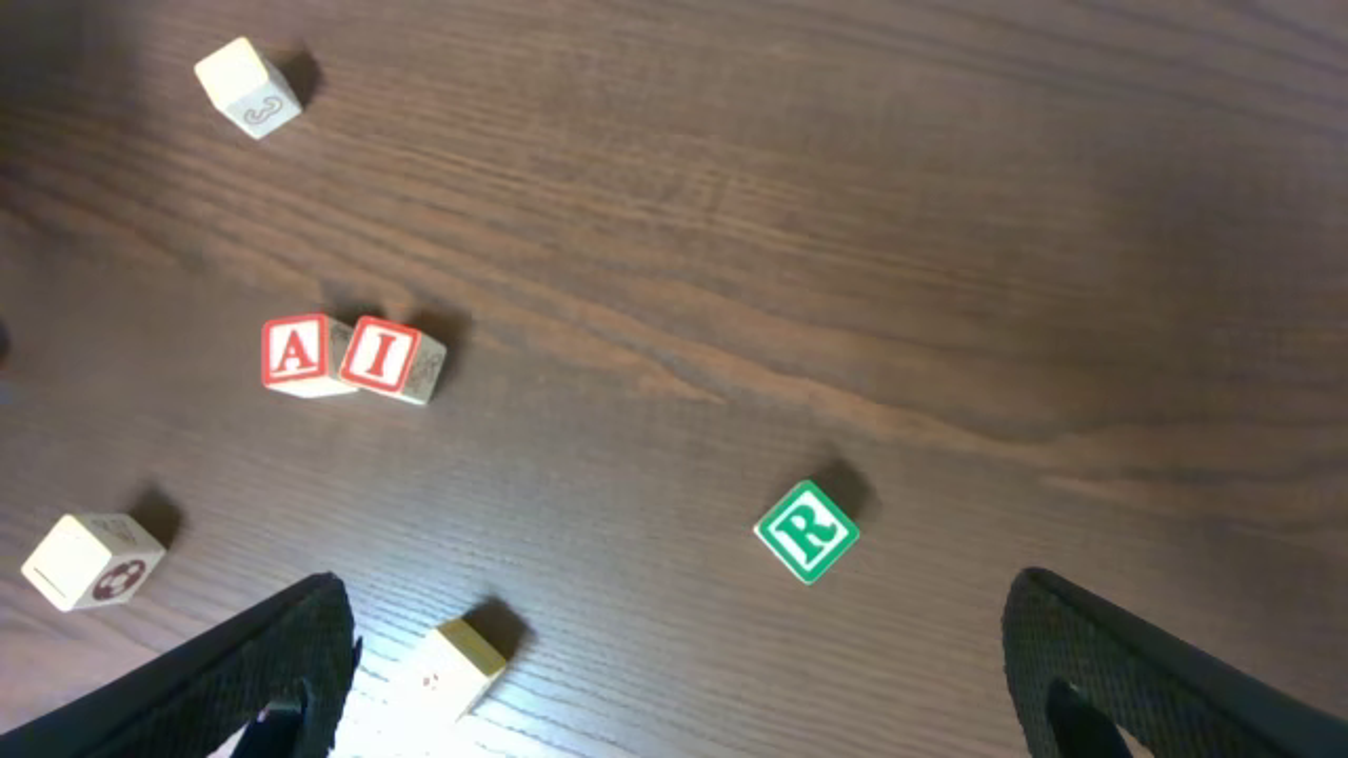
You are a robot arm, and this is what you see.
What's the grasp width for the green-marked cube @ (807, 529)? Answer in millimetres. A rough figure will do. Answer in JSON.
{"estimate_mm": 30}
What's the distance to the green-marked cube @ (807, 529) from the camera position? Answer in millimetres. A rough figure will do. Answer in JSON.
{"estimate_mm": 267}
